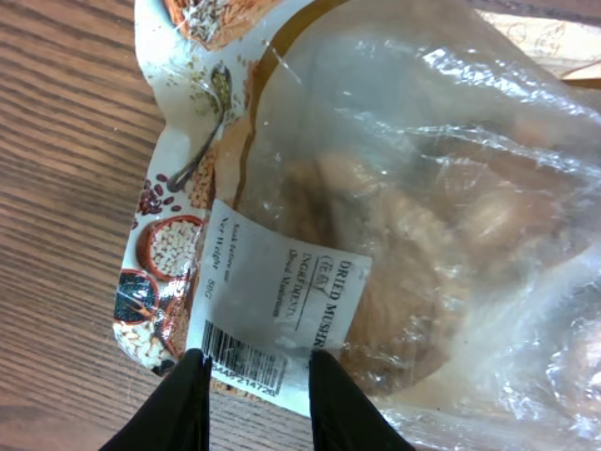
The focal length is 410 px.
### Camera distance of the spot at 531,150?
11.3 centimetres

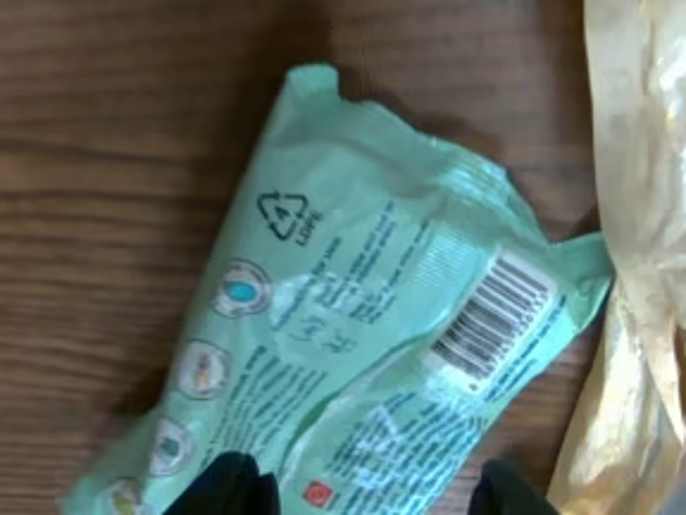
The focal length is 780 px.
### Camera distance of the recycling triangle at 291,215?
14.1 centimetres

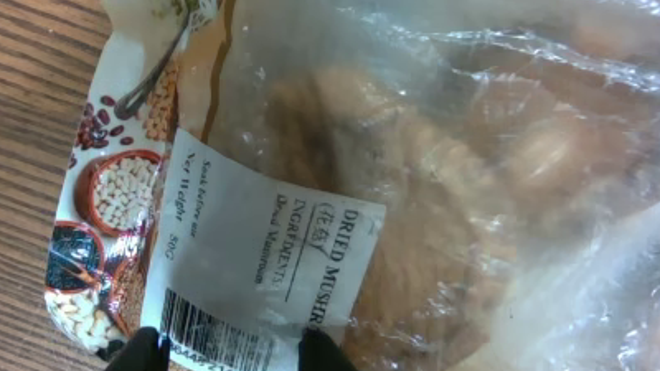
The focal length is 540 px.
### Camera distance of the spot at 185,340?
9.9 centimetres

